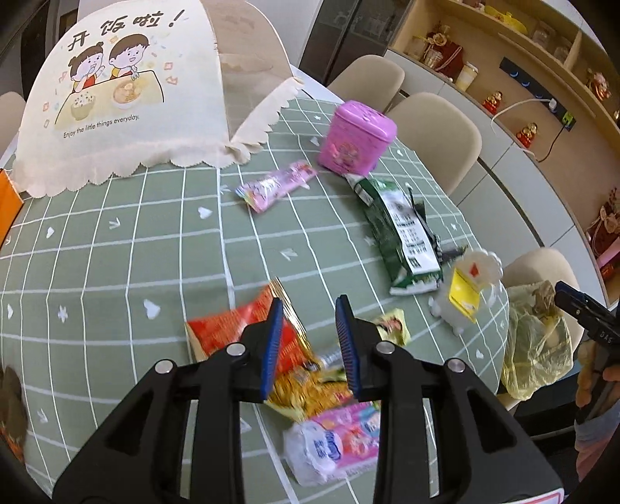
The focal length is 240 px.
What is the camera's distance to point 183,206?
214mm

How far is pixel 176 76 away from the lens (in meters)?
0.199

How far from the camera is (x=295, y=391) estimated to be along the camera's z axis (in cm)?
13.4

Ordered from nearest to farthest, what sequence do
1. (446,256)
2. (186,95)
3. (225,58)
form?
(186,95), (446,256), (225,58)

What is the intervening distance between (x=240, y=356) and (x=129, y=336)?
0.135m

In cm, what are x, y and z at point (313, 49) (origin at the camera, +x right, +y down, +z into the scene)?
(4.6, -152.1, 136.8)

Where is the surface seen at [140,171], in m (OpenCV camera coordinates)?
(-0.198, -0.089, 0.219)

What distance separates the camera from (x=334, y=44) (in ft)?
3.915

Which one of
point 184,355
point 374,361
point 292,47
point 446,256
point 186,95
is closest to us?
point 374,361

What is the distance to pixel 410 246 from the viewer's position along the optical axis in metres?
0.241

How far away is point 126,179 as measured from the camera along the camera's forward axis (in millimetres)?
208

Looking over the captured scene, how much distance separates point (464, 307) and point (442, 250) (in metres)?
0.107

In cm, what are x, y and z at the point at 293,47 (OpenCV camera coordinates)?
(-11.1, -160.2, 141.4)

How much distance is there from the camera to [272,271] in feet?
0.685

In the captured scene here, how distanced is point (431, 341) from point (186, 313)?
9.40 inches

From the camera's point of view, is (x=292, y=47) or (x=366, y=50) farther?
(x=292, y=47)

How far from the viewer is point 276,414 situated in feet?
0.470

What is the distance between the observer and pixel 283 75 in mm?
462

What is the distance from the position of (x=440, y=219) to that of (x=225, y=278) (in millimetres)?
336

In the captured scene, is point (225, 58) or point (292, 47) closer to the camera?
point (225, 58)

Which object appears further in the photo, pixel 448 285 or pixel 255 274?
pixel 448 285

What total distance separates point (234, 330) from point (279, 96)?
1.413 feet
